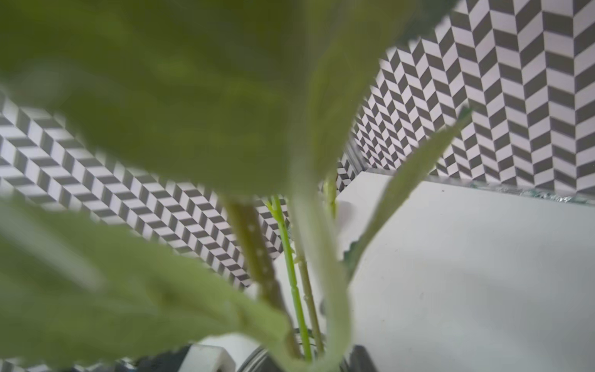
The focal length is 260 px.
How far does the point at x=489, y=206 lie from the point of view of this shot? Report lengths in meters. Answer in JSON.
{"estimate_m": 0.422}
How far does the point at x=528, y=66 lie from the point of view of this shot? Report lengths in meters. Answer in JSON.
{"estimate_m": 0.329}
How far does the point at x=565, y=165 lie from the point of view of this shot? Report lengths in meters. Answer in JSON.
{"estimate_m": 0.355}
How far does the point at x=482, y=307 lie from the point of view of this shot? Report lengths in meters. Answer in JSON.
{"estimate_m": 0.316}
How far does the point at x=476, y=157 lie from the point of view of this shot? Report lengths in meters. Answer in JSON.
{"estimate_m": 0.451}
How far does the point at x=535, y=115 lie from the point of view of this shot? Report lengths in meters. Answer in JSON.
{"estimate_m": 0.350}
